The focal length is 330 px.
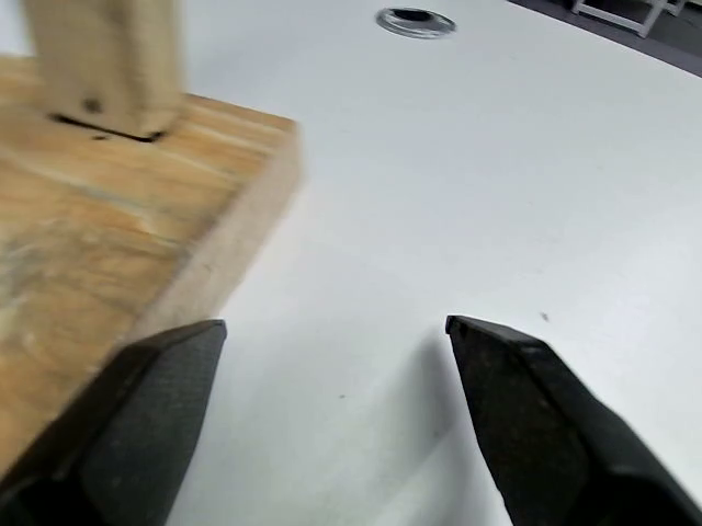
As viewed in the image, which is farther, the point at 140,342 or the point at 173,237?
the point at 173,237

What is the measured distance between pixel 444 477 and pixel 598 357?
2.77 inches

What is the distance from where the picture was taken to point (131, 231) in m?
0.099

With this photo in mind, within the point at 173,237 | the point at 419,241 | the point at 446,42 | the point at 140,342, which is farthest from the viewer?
the point at 446,42

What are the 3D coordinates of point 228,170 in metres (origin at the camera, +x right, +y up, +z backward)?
(-0.042, 0.041, -0.117)

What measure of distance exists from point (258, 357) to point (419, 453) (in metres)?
0.056

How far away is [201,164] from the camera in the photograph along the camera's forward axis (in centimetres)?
11.8

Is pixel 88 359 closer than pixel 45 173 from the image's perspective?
Yes

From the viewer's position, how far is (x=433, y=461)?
9.3 cm

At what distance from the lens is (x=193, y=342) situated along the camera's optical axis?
7.9 centimetres

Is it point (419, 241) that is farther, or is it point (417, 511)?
point (419, 241)

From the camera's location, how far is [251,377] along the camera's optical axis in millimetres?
103

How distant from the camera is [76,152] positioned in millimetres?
120

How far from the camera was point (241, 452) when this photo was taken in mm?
92

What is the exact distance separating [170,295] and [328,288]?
0.052m

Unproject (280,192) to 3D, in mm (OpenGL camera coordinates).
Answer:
(-27, 39, -135)

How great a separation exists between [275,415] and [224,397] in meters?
0.017

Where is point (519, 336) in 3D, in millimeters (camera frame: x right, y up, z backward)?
(38, -11, -73)

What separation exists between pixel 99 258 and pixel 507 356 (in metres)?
0.108

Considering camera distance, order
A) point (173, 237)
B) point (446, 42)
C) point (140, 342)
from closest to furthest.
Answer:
1. point (140, 342)
2. point (173, 237)
3. point (446, 42)

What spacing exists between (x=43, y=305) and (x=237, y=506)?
0.235ft

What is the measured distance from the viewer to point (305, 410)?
0.324 ft

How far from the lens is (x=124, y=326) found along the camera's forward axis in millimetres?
83
